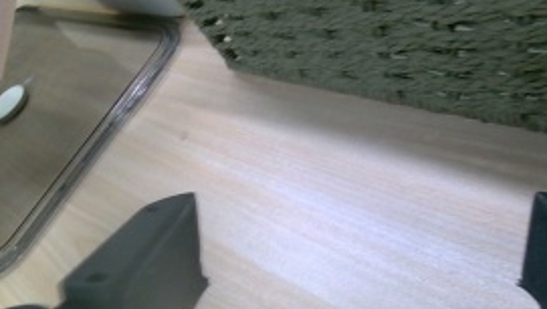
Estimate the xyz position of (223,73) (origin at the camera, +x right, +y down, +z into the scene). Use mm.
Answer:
(-29, -48, 271)

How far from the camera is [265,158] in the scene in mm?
216

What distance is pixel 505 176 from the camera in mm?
151

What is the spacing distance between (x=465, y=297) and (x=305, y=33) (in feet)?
0.406

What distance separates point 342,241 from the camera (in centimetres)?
17.0

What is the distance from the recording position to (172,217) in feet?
0.293

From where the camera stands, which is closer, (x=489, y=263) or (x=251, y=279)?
(x=489, y=263)

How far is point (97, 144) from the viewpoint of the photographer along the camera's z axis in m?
0.292

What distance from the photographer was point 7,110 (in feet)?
1.239

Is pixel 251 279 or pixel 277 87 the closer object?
pixel 251 279

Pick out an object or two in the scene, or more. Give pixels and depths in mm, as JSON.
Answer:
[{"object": "basket", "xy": [521, 39], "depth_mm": 126}]

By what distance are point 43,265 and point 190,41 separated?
165mm

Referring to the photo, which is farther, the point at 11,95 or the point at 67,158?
the point at 11,95

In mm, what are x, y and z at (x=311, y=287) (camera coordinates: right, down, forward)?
(15, 52, 166)

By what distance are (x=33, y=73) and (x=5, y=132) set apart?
63 mm

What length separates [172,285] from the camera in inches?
3.34

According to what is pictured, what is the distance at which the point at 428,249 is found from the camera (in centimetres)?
15.1

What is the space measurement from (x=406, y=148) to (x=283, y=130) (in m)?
0.066
